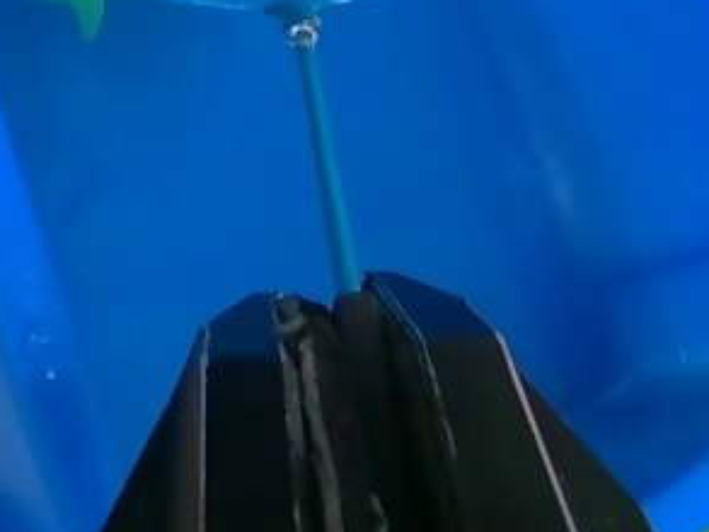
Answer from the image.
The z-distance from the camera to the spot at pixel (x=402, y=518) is 65 mm.
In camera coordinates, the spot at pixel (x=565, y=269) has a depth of 258 mm.
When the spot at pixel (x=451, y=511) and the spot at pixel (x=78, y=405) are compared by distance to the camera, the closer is the spot at pixel (x=451, y=511).
